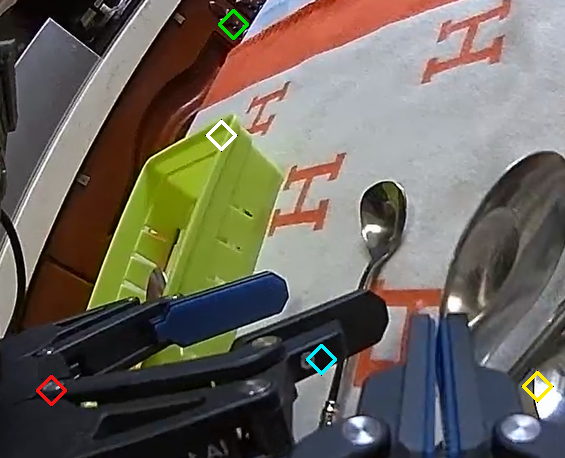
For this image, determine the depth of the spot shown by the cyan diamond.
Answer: 14 cm
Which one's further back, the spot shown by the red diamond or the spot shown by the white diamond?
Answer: The spot shown by the white diamond
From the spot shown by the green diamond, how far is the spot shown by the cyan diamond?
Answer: 61 cm
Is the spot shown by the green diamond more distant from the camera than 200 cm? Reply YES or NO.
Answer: NO
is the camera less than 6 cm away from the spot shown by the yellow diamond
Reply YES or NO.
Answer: NO
